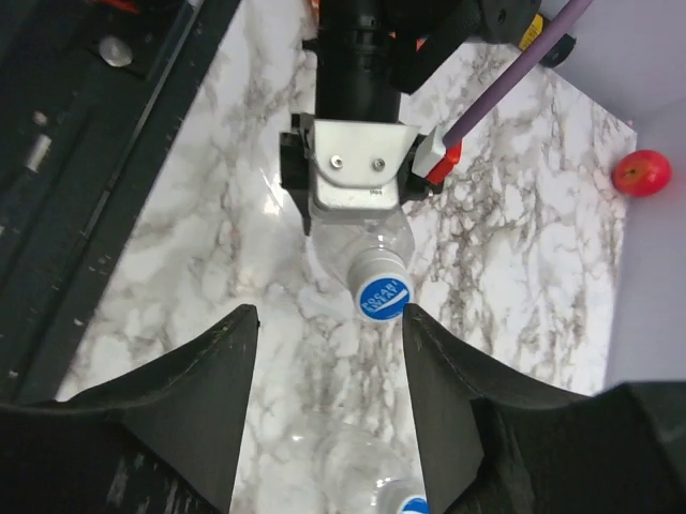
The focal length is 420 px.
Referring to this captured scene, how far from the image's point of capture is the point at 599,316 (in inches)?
26.64

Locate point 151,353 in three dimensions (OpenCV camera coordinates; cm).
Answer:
(-19.2, 9.4, 41.4)

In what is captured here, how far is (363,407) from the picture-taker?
19.50 inches

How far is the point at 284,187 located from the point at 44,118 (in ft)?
1.01

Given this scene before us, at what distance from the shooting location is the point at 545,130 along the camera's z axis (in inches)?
26.69

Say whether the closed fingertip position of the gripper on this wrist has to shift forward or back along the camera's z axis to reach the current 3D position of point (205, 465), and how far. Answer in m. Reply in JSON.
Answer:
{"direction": "back", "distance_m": 0.055}

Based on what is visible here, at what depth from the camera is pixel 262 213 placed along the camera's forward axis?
18.74 inches

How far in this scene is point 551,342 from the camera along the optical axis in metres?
0.63

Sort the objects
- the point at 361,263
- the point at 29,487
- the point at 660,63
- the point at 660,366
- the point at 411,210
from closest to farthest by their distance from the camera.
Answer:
the point at 29,487
the point at 361,263
the point at 411,210
the point at 660,366
the point at 660,63

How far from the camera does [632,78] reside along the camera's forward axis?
72.4cm

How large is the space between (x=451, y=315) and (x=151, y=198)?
0.39 metres

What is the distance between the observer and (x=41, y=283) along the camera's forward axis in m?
0.39

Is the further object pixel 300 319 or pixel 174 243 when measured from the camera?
pixel 300 319

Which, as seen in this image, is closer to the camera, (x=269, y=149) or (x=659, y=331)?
(x=269, y=149)

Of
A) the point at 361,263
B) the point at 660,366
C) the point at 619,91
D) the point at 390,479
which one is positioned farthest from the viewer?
the point at 619,91

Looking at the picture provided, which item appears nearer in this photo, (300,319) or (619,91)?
(300,319)

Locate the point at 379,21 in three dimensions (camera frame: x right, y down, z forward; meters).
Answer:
(0.019, -0.131, 0.230)

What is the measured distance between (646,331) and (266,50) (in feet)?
2.24

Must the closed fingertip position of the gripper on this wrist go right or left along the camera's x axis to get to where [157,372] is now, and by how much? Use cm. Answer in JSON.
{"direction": "left", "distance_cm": 3.4}

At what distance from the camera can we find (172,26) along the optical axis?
0.46 metres

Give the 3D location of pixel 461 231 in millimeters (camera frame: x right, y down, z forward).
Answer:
(160, -38, 584)

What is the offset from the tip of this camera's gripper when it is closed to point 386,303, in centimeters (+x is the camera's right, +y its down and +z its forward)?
(2.7, 0.3, 6.7)

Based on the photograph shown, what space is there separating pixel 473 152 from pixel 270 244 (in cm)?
33.3

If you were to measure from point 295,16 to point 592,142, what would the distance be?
539 millimetres

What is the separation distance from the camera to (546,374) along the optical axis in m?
0.61

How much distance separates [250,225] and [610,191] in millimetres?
628

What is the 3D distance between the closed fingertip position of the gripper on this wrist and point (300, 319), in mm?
335
